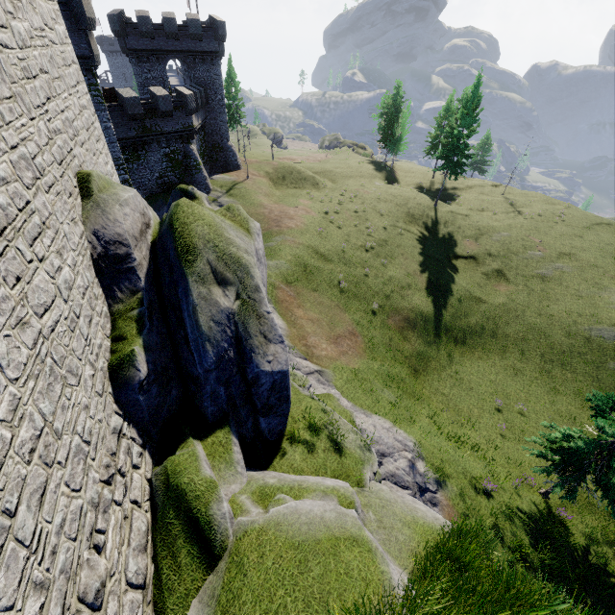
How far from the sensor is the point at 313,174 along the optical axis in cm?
4697

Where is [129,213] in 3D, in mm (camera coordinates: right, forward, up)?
(-4832, 8336, 2540)

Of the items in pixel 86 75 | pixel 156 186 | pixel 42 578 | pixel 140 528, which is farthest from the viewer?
pixel 156 186

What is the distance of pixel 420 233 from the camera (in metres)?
38.8

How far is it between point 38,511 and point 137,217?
730 cm

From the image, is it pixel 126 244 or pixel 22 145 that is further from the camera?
pixel 126 244

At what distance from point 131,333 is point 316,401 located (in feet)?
26.6

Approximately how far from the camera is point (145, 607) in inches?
208

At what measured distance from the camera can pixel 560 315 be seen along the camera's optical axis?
28688mm

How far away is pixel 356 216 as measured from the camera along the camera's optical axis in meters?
38.0

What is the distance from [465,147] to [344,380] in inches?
1340

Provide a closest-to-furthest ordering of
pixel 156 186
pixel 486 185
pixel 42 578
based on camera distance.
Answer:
pixel 42 578 → pixel 156 186 → pixel 486 185

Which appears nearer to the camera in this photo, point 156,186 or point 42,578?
point 42,578

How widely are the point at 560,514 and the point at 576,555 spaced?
5.55 ft

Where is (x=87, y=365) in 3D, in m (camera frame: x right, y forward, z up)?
(-4.26, 5.97, -1.13)

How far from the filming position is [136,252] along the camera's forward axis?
8398mm

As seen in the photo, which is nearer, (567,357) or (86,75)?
(86,75)

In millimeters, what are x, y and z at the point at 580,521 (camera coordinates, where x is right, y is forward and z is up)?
(14239, 16016, -11136)

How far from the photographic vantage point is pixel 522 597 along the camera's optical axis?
20.5ft

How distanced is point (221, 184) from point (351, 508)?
38442mm

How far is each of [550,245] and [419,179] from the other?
27166 mm

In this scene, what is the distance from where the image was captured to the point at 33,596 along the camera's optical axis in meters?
3.44

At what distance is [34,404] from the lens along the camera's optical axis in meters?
4.15
